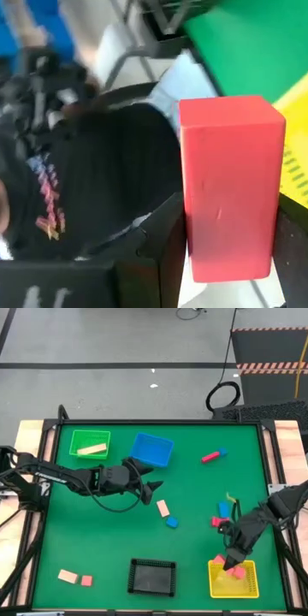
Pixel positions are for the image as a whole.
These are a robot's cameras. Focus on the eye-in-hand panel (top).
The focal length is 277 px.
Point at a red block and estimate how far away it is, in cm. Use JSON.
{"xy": [230, 188], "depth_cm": 8.4}
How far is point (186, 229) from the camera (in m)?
0.092
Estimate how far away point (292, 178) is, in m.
0.227
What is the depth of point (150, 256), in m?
0.059
